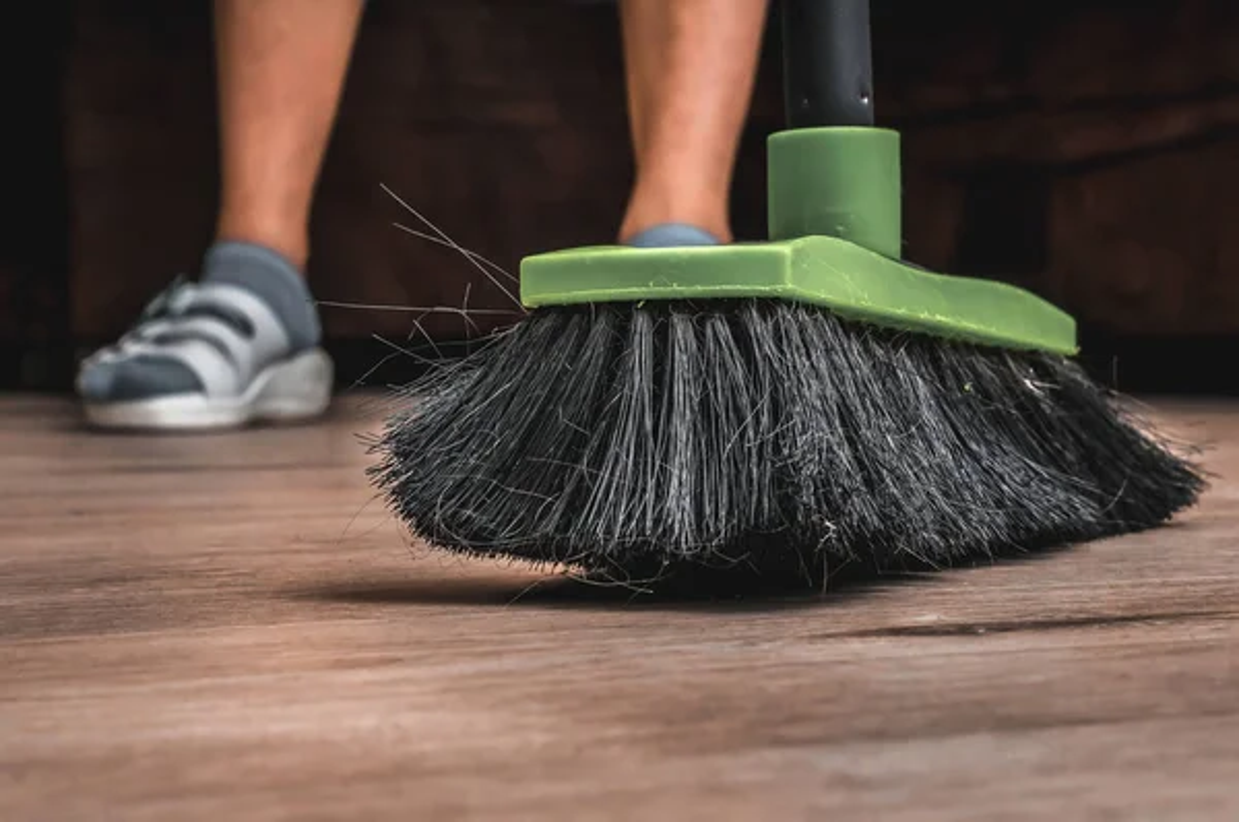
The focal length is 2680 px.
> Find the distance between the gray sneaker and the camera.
2.09 metres
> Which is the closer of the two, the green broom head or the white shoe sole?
the green broom head
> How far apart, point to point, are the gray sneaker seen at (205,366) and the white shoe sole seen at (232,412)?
0.05 metres
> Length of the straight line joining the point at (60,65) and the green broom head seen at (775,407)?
1.73 metres
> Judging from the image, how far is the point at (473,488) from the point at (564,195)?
1.67 metres
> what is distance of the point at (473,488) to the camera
1.25 metres
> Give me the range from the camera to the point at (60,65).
2.79 metres
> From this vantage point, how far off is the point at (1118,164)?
2.64 metres
